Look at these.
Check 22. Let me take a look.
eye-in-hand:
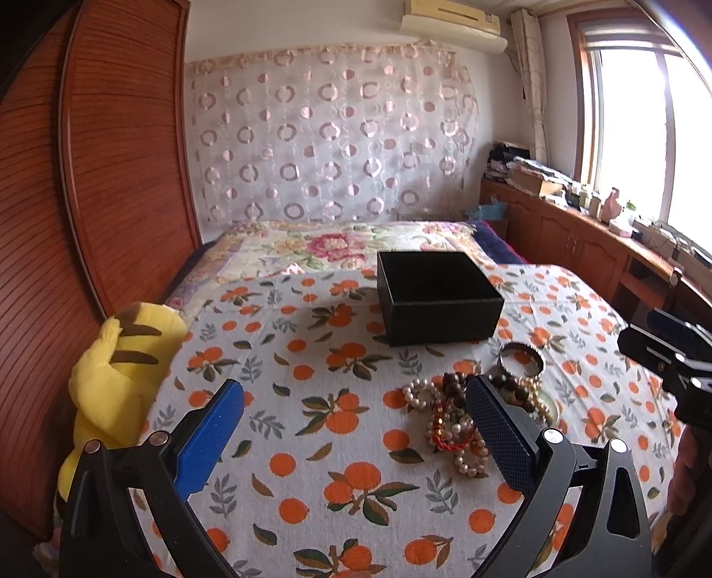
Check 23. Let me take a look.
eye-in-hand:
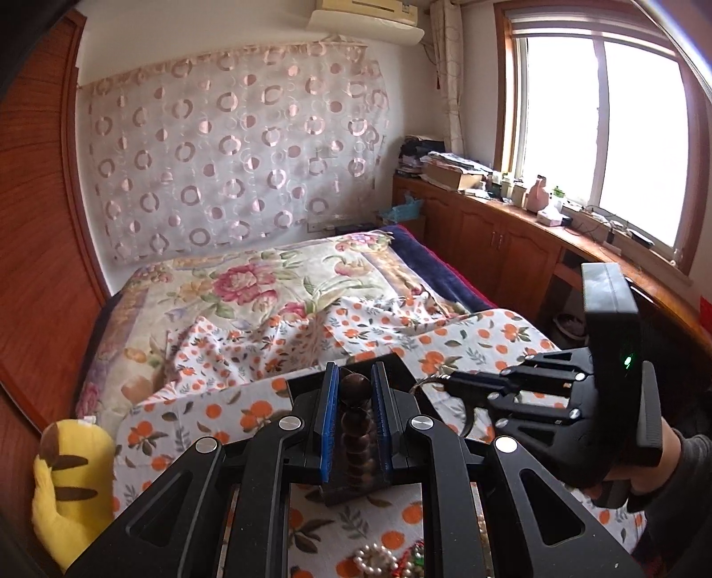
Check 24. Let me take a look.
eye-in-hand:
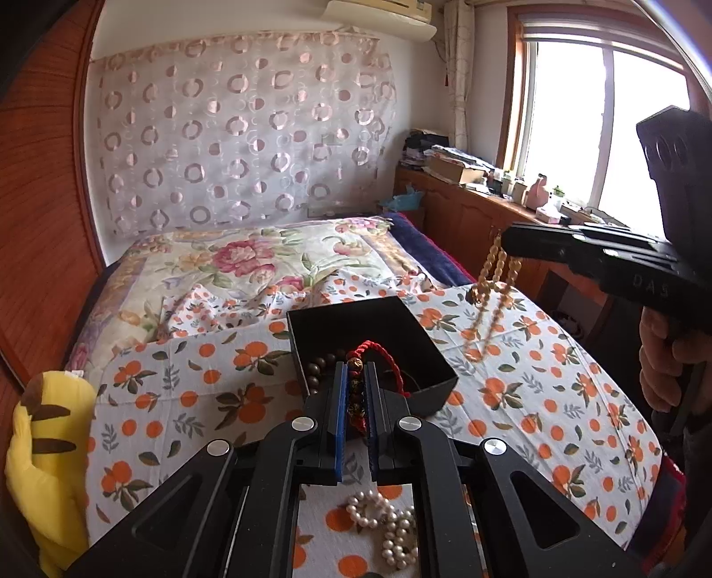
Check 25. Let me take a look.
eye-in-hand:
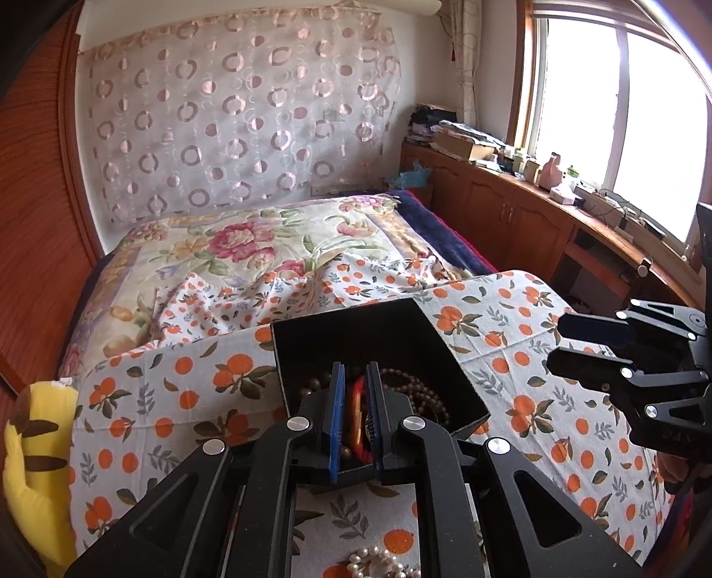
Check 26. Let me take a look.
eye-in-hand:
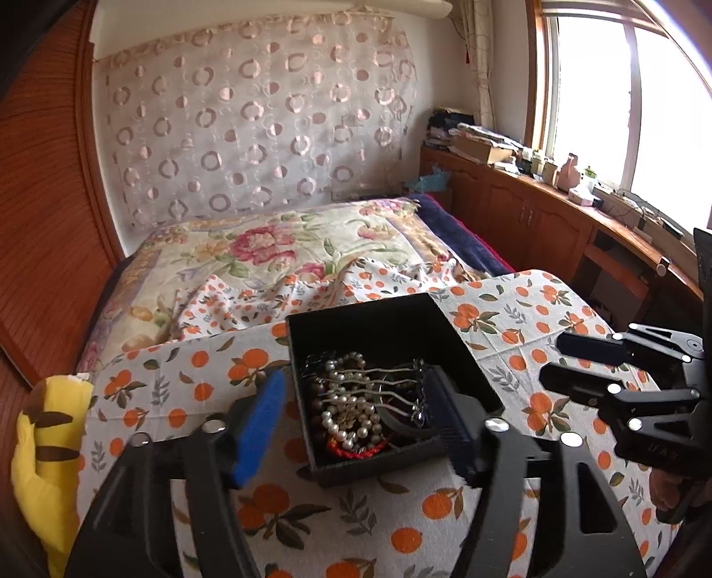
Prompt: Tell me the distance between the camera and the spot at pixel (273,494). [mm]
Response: 156 mm.

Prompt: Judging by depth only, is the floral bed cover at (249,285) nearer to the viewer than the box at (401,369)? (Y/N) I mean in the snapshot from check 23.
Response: N.

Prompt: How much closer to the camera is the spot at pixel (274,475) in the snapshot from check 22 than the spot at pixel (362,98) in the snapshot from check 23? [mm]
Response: 1479 mm.

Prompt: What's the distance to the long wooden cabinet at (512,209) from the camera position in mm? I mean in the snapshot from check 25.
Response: 1251 mm.

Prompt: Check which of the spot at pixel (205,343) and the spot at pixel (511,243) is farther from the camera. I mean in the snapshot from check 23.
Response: The spot at pixel (511,243).

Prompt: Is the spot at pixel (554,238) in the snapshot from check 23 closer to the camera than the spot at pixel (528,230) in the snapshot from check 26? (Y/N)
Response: Y.

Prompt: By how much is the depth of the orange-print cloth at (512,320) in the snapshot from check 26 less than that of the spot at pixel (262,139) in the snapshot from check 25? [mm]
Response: 1263 mm.

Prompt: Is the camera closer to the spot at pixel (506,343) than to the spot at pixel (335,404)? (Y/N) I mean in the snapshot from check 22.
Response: N.

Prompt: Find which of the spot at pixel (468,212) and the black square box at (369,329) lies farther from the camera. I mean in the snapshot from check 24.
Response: The spot at pixel (468,212).

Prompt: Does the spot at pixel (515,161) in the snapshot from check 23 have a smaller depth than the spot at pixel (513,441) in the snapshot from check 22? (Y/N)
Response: N.

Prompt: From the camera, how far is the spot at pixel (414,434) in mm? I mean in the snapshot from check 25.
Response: 72 mm.

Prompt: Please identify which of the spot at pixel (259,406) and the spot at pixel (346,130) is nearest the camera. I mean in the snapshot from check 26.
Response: The spot at pixel (259,406).

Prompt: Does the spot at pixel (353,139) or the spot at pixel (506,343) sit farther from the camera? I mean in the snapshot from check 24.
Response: The spot at pixel (353,139).

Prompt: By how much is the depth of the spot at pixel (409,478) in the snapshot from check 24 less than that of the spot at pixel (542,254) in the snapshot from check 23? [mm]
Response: 1072 mm.

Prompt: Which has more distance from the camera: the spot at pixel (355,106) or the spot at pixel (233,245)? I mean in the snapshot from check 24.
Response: The spot at pixel (355,106).

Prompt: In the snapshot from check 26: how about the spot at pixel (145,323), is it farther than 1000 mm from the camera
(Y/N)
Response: N.

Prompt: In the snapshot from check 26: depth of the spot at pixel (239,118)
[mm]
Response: 1403 mm.

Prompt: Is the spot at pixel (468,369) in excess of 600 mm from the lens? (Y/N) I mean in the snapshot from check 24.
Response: N.

